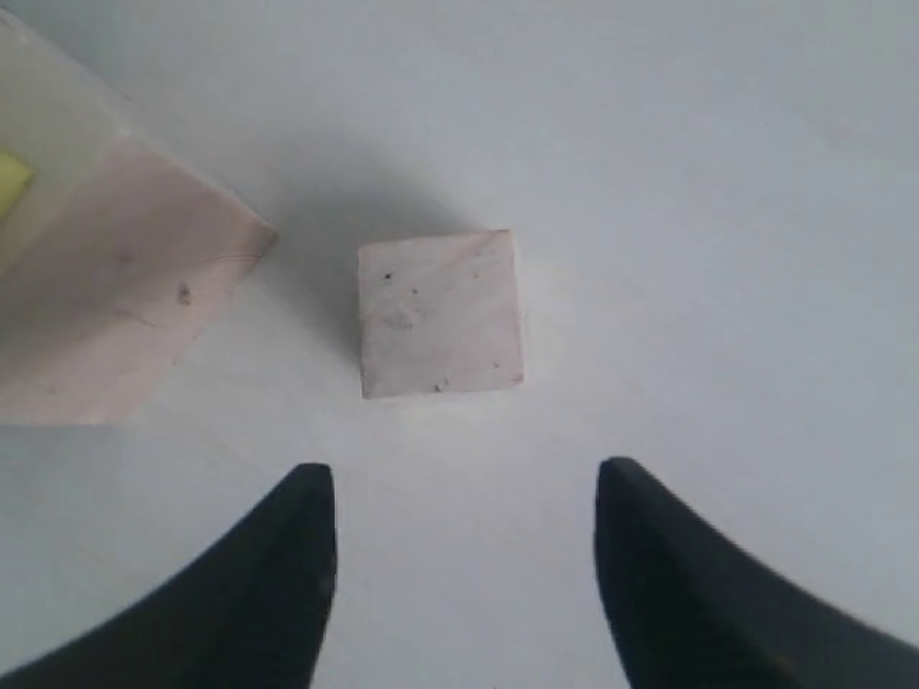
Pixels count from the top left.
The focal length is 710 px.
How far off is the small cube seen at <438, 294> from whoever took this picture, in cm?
around 17.3 cm

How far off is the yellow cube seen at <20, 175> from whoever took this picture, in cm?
around 14.8 cm

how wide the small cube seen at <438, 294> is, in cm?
around 3.9 cm

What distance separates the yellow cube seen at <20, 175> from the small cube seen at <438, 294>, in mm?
around 92 mm

